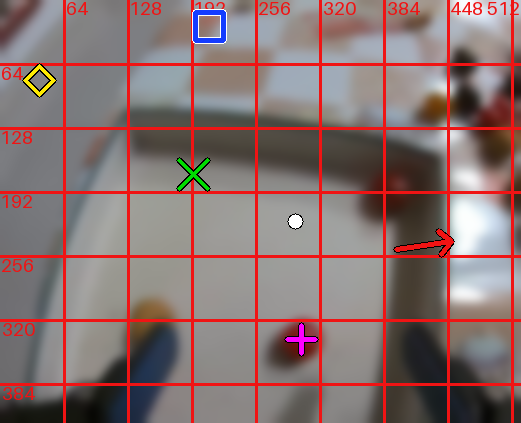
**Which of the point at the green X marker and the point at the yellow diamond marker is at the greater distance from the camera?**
the point at the yellow diamond marker

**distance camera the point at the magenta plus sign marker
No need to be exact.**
14 centimetres

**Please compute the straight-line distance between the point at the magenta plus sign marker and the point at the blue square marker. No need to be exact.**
30 centimetres

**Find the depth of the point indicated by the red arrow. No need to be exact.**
18 centimetres

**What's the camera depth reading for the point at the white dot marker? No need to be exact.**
19 centimetres

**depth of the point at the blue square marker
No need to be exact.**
29 centimetres

